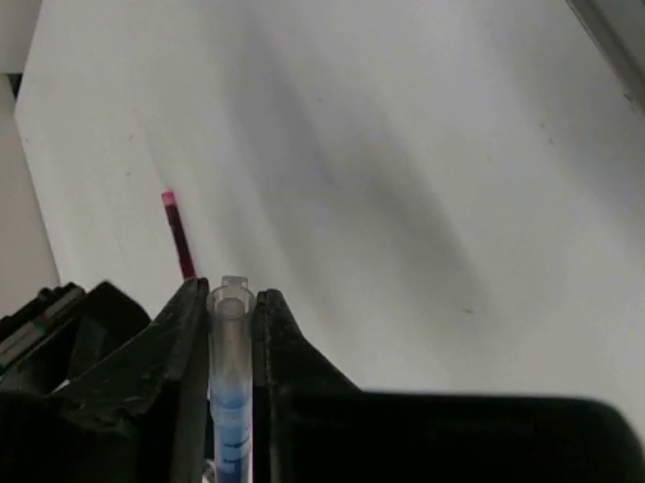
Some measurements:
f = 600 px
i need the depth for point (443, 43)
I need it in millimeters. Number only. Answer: 283
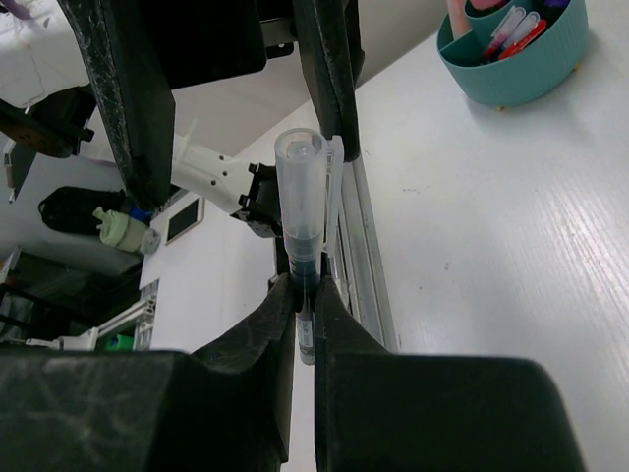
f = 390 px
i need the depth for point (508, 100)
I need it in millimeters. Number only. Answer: 452
